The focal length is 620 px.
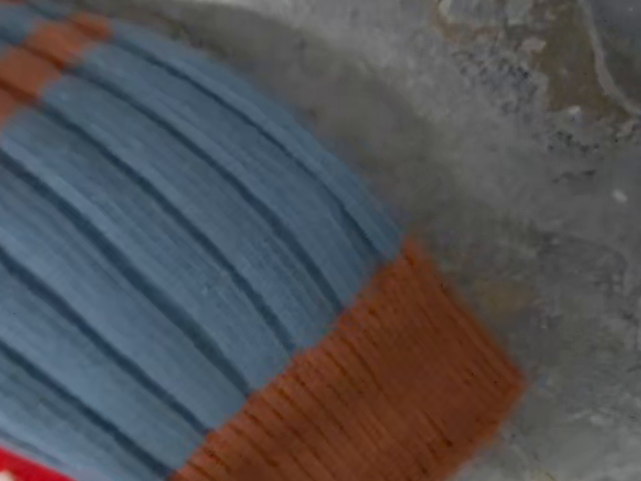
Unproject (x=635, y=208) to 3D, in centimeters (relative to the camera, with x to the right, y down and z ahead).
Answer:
(5.9, -0.4, 12.7)

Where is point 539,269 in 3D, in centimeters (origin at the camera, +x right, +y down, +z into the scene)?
(4.2, 0.6, 12.7)

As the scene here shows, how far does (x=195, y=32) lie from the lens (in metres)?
0.122

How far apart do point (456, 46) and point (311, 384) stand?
6.5 centimetres

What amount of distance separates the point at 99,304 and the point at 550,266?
0.087 metres

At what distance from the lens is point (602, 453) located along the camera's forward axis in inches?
5.12

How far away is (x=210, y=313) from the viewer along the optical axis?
9.9 centimetres

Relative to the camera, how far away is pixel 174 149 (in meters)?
0.104

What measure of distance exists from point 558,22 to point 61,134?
0.091 metres

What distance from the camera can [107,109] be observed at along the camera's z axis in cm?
10.4

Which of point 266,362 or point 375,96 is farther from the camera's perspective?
point 375,96

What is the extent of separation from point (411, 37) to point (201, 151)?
4.6 cm

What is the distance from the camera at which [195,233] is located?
3.95 inches

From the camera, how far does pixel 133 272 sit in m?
0.095

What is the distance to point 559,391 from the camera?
0.129 metres

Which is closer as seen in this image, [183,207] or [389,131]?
[183,207]

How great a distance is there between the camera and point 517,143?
126 millimetres

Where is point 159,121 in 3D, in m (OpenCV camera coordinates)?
(-0.028, -0.018, 0.106)

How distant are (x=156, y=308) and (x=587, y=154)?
0.280 ft
